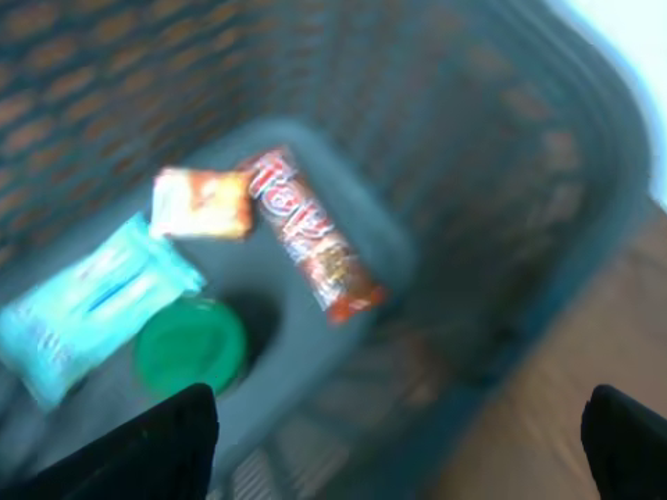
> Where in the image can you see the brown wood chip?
Can't see any brown wood chip
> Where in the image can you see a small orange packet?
x=199, y=204
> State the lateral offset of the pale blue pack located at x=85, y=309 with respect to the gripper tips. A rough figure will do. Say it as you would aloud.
Two hundred thirty millimetres to the left
